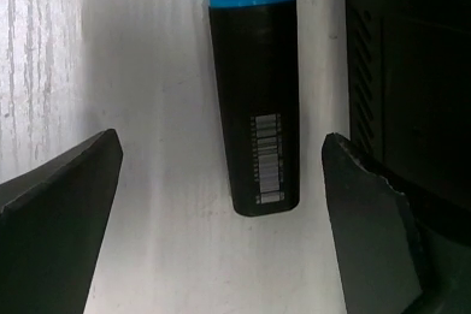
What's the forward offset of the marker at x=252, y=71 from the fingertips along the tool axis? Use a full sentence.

In the pointing direction, the distance still to close between the jaws and the marker at x=252, y=71 is 1.5cm.

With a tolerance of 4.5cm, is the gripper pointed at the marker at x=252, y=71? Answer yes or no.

yes

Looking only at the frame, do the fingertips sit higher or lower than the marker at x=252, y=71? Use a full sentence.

In the frame, the fingertips appear lower than the marker at x=252, y=71.

